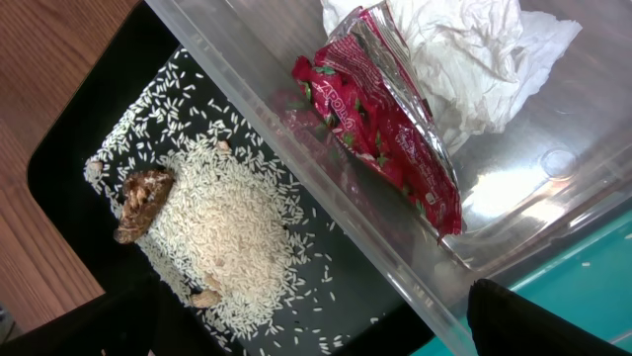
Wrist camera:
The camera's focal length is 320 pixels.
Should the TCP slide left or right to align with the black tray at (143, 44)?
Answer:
left
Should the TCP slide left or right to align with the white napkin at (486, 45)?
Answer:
right
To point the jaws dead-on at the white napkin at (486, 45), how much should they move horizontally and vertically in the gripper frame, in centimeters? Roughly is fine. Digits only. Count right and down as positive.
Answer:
(9, -6)
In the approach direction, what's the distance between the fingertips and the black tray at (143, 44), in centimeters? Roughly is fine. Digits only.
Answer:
17
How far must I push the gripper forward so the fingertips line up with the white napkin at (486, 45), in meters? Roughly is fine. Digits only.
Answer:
0.10
